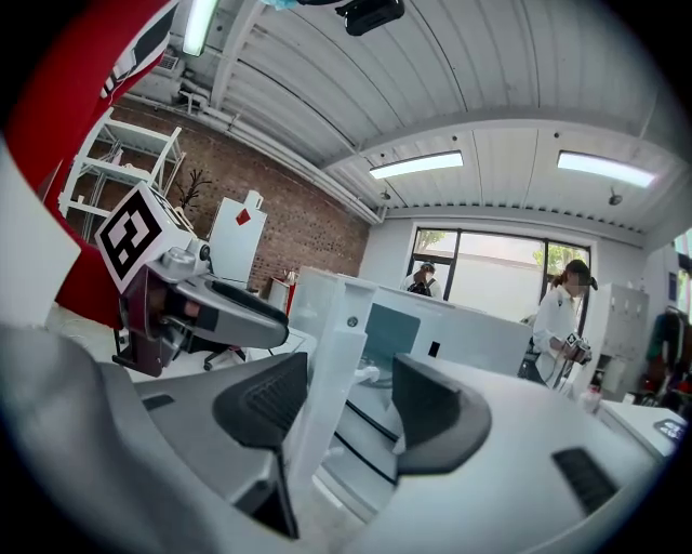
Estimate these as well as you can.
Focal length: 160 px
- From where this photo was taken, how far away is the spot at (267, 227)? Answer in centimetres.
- 228.5 cm
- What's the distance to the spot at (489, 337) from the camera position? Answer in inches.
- 5.7 in
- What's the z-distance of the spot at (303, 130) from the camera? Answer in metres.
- 2.014 m
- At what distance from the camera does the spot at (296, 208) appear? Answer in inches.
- 97.4 in
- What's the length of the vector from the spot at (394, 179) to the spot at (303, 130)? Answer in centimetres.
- 171.7 cm
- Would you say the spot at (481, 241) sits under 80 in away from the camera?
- No
